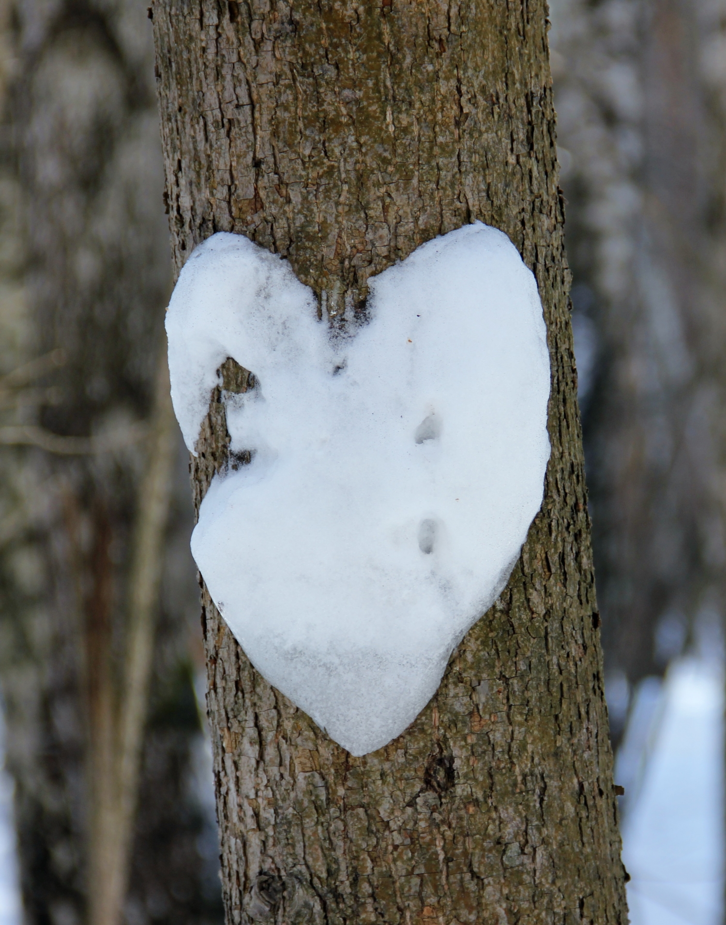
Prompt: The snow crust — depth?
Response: Maybe 607 mm.

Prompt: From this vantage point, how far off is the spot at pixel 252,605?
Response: Roughly 621 mm.

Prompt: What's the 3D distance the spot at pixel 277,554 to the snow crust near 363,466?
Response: Just about 65 mm.

